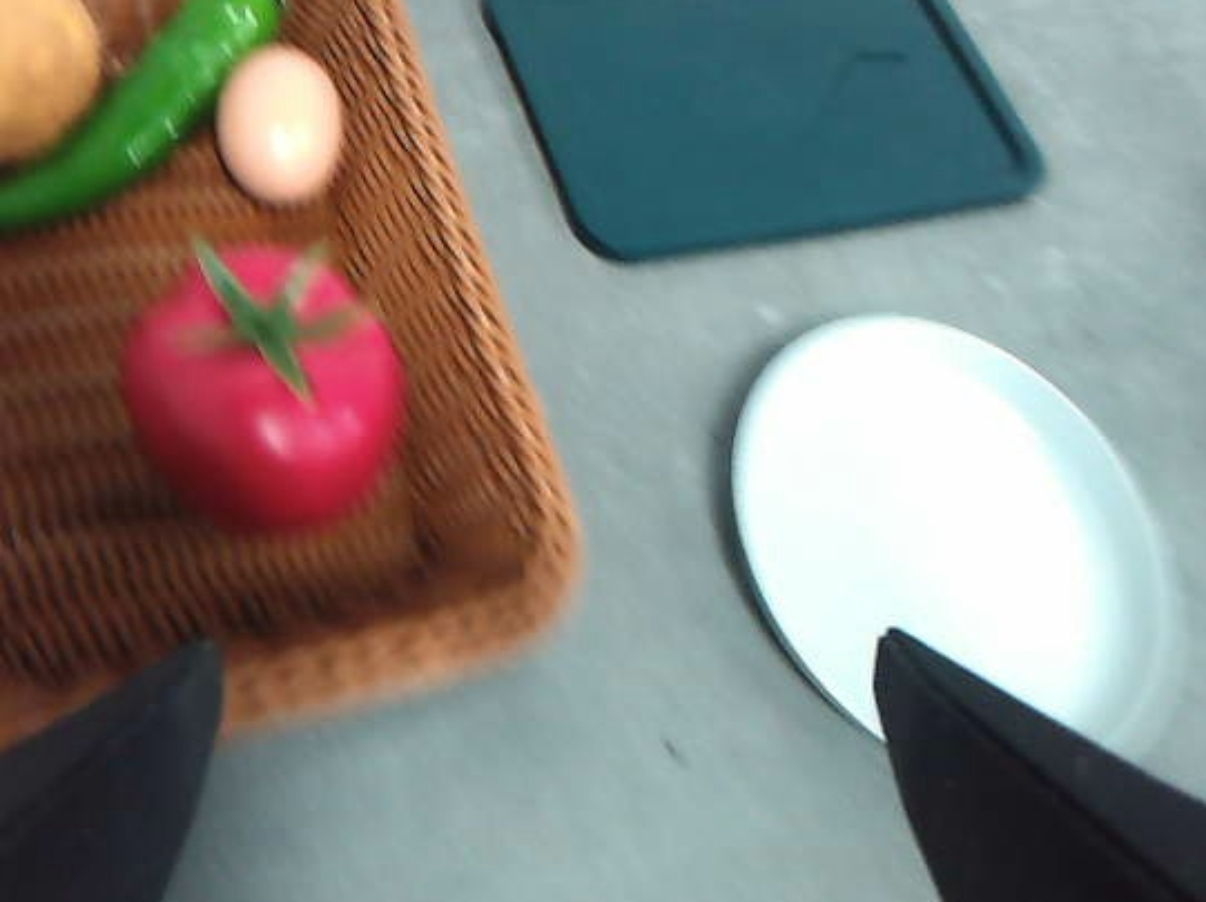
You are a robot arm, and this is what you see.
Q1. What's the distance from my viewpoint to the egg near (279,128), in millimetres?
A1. 354 millimetres from the camera.

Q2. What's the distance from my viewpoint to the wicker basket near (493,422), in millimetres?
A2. 316 millimetres from the camera.

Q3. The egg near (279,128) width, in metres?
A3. Somewhere near 0.045 metres.

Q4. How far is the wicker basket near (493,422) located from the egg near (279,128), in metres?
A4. Approximately 0.134 metres.

